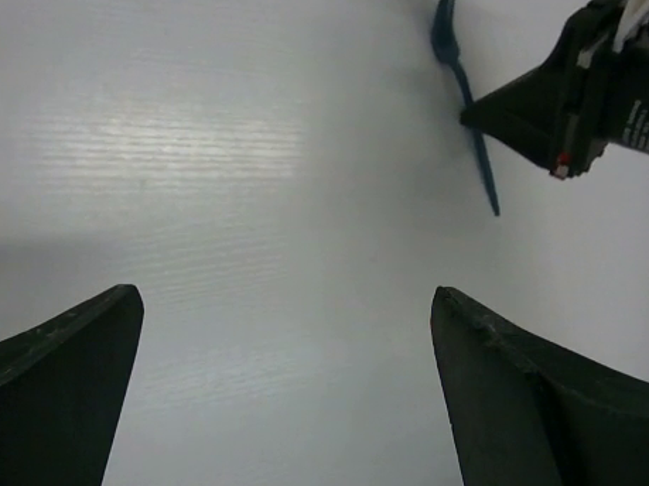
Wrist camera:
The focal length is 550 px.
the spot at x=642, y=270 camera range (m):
0.59
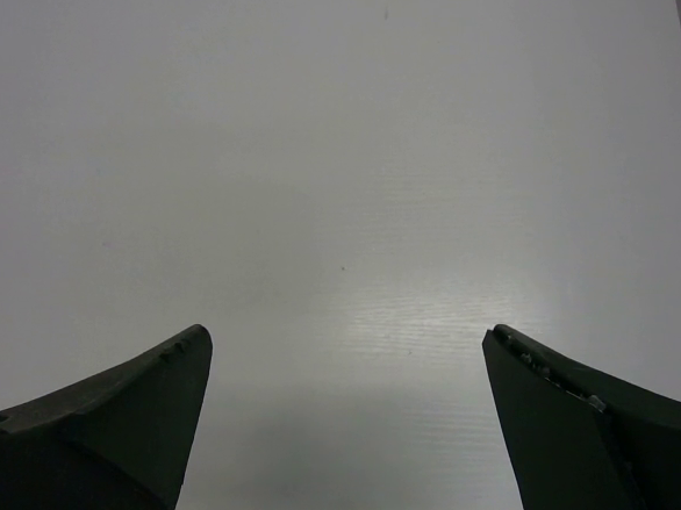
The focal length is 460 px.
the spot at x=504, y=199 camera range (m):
0.38
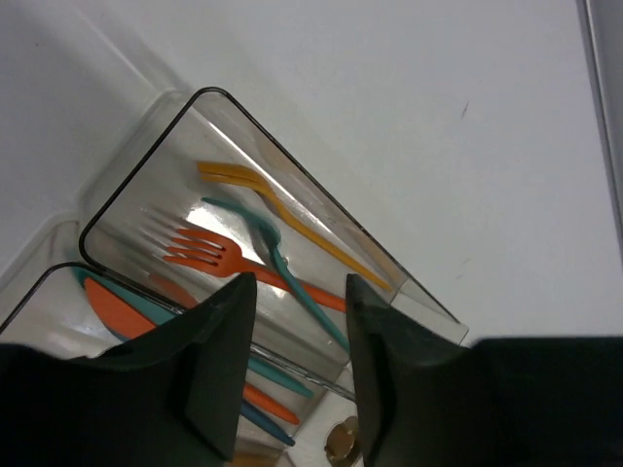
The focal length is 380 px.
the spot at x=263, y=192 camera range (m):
0.22
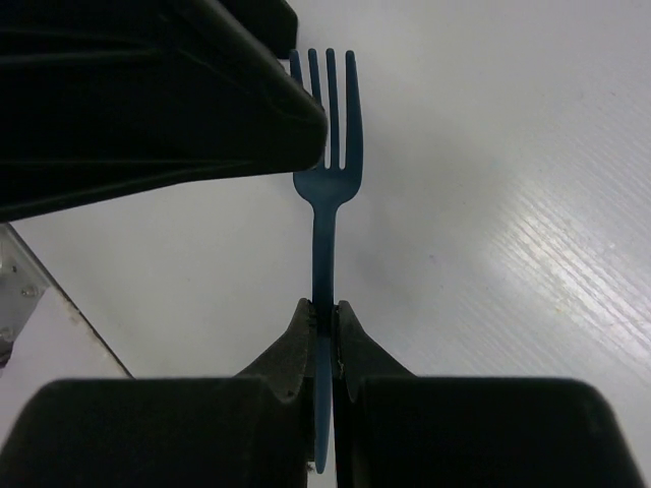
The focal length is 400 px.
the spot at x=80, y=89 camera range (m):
0.06
